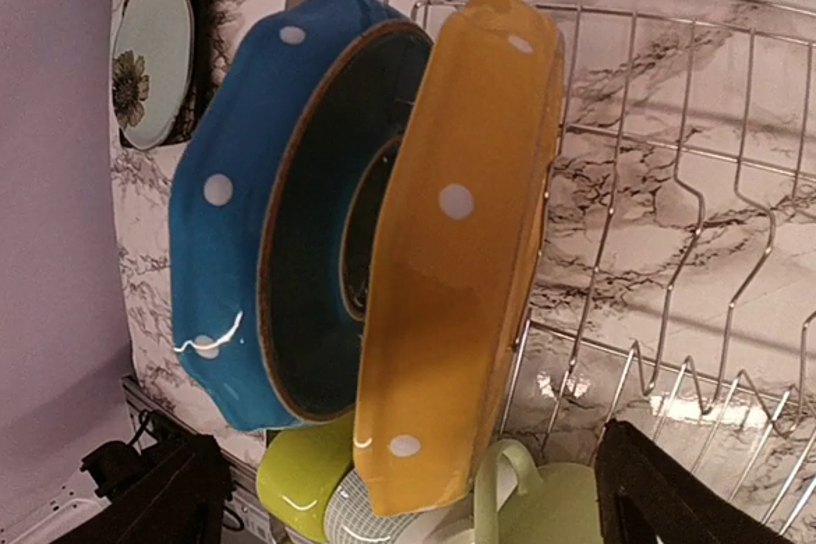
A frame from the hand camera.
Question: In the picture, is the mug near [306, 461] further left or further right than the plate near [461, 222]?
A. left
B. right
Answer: A

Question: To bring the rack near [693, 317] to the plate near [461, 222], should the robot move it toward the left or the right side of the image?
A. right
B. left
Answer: B

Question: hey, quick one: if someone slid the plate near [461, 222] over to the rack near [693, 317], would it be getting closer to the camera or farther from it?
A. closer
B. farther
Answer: B

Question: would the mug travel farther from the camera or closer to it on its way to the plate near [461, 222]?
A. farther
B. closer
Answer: B

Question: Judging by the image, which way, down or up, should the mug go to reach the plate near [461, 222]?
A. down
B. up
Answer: B

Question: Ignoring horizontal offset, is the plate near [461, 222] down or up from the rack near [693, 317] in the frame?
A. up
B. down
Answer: A

